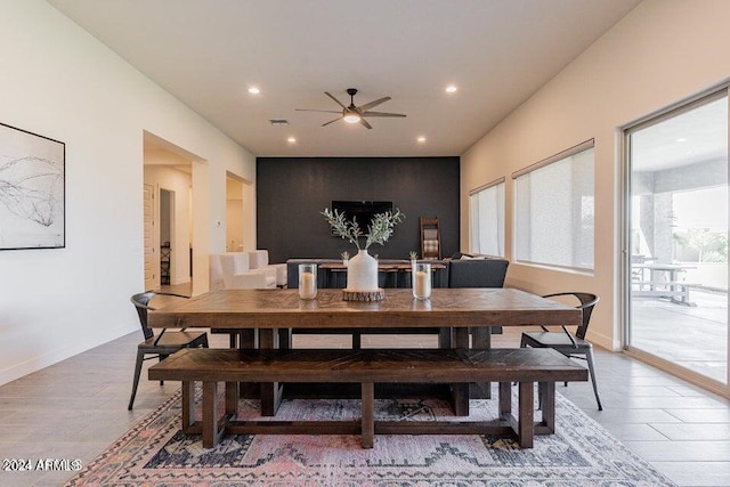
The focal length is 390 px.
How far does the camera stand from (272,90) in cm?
517

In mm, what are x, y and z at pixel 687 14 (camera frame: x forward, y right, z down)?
(2850, 2342, -1666)

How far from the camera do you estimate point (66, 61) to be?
3.49 meters

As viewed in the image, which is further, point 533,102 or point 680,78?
point 533,102

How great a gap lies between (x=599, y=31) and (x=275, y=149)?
6.56 m

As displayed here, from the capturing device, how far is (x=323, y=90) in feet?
17.0

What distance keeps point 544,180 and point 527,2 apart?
8.74ft

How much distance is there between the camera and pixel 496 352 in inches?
87.4

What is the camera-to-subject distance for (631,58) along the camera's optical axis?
3.42 meters

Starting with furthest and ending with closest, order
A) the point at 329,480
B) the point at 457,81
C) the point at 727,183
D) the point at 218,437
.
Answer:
the point at 457,81, the point at 727,183, the point at 218,437, the point at 329,480

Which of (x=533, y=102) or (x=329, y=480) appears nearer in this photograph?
(x=329, y=480)

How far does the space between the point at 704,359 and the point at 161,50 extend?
18.4ft

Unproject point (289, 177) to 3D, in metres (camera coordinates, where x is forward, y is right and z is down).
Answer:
(9.52, -1.84, -1.61)

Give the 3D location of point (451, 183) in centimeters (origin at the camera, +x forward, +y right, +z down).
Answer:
(952, 209, -147)

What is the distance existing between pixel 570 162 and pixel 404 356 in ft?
12.1

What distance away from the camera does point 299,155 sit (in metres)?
9.34

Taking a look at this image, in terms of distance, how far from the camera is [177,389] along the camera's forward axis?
9.16ft

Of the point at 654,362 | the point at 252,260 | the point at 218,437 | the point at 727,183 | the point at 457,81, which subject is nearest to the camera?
the point at 218,437

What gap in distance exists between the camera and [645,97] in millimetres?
3275

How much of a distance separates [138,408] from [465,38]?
13.5 feet

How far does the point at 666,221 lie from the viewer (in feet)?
10.8

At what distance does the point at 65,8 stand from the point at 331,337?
3.85 meters

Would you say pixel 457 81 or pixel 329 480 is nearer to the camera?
pixel 329 480
